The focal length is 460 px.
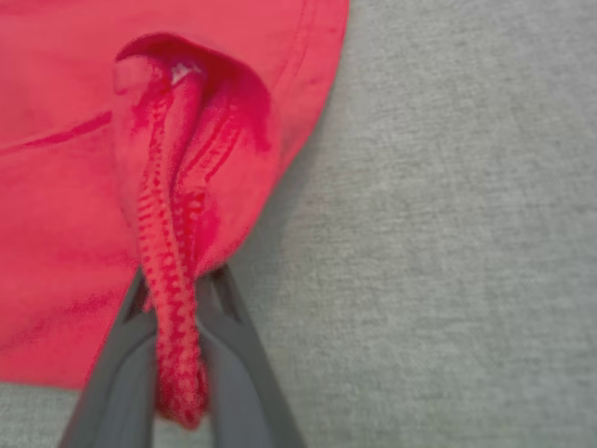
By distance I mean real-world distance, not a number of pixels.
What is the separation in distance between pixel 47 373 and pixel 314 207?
9.4 cm

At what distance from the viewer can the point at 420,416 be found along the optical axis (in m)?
0.117

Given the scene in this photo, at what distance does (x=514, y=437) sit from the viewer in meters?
0.115

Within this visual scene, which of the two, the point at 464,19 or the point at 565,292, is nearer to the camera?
the point at 565,292

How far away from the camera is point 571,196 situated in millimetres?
141

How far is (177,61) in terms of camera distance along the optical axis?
0.115 m

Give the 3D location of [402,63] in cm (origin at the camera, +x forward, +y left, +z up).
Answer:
(16.9, -3.5, 5.5)

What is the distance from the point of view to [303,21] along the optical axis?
175 millimetres

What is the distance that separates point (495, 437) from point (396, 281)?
4.2 centimetres

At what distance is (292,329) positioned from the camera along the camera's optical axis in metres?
0.126

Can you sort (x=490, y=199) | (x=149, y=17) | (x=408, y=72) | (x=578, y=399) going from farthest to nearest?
(x=149, y=17)
(x=408, y=72)
(x=490, y=199)
(x=578, y=399)

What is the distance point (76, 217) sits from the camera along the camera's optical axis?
13.6 centimetres

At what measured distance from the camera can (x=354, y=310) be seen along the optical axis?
12.8 cm

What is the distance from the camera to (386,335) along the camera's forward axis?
12.6 cm

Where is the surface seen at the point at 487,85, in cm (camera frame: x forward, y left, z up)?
(16.2, -5.9, 4.4)

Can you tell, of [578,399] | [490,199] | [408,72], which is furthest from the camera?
[408,72]

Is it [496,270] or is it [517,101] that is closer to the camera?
[496,270]

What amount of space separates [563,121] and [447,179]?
0.039m

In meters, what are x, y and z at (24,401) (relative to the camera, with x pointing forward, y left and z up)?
(0.119, 0.080, -0.053)

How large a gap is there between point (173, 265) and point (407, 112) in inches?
3.97

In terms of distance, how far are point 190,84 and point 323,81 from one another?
6.2 cm

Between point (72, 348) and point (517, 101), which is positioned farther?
point (517, 101)

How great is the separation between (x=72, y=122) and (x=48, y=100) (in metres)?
0.025
